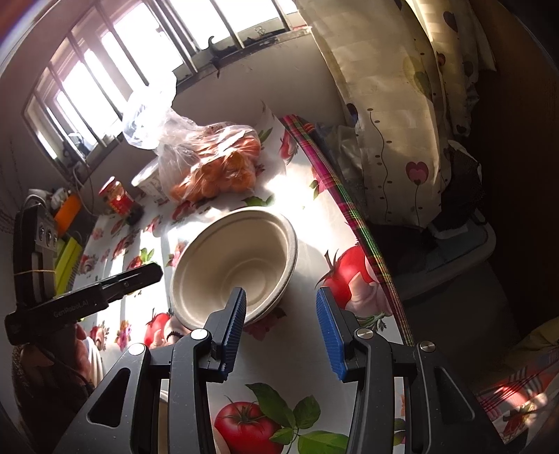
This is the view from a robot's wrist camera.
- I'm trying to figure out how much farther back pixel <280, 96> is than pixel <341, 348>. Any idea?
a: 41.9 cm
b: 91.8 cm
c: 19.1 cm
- a
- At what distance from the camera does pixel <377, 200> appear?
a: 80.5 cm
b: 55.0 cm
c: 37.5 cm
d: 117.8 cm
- c
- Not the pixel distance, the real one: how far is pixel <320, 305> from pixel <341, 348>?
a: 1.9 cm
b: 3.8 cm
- b
